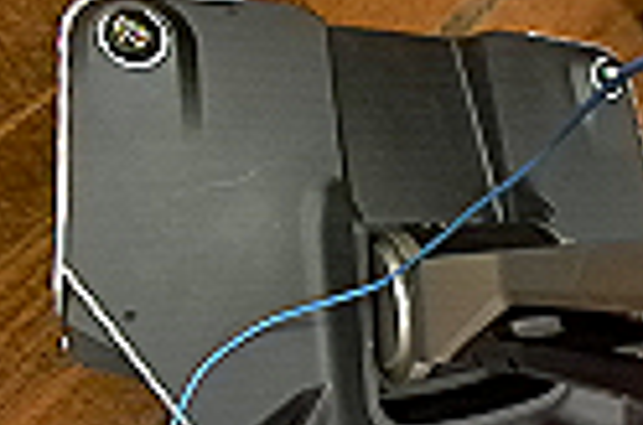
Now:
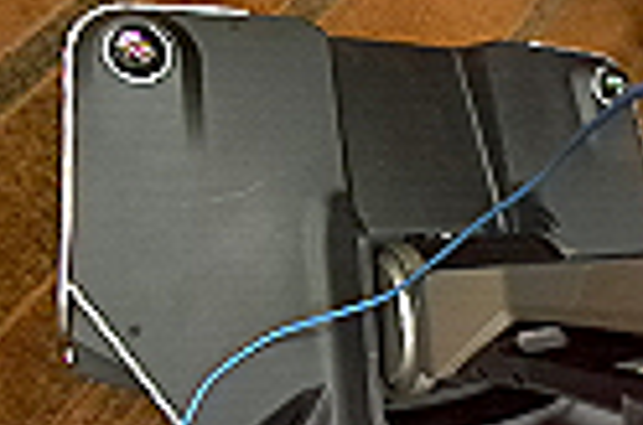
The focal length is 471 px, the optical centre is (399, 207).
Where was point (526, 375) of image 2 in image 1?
[520, 360]
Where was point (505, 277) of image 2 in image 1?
[500, 261]
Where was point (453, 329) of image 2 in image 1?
[448, 311]
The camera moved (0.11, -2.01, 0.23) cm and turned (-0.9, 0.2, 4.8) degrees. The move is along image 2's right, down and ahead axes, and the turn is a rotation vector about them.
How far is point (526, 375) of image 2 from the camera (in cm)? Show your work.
Same point in image 1: (520, 360)
Lens distortion: small
Corrected for the turn = (520, 360) rotated by (0.9, -0.2, -4.8) degrees = (530, 341)
Disparity in y = 341 - 375 = -34 px
Pixels from centre = 341 - 207 = 134 px
Depth = (focal length × move down - pixels from centre × move ahead) / disparity = (471 × (-2.01) - 134 × 0.23) / (-34) = (-946.71 - 30.82) / (-34) = -977.53 / (-34) = 28.8 cm
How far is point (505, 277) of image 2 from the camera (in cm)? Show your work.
Same point in image 1: (500, 261)
Lens distortion: small
Corrected for the turn = (500, 261) rotated by (0.9, -0.2, -4.8) degrees = (502, 245)
Disparity in y = 245 - 277 = -32 px
Pixels from centre = 245 - 207 = 38 px
Depth = (focal length × move down - pixels from centre × move ahead) / disparity = (471 × (-2.01) - 38 × 0.23) / (-32) = (-946.71 - 8.74) / (-32) = -955.45 / (-32) = 29.9 cm
